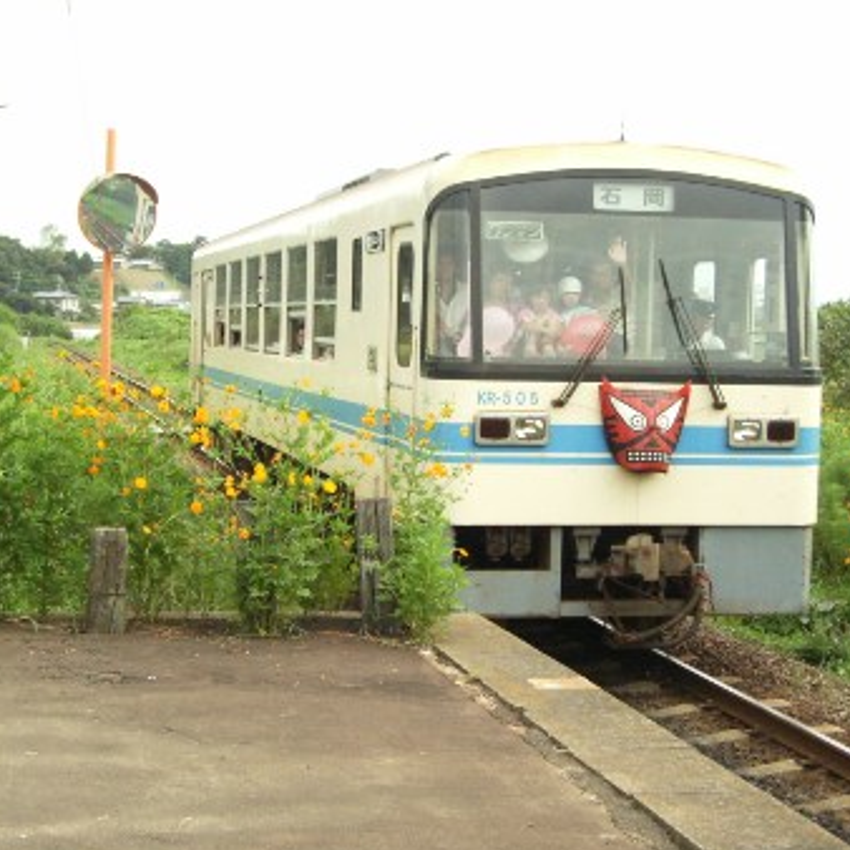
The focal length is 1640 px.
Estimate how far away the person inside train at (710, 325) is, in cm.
971.9
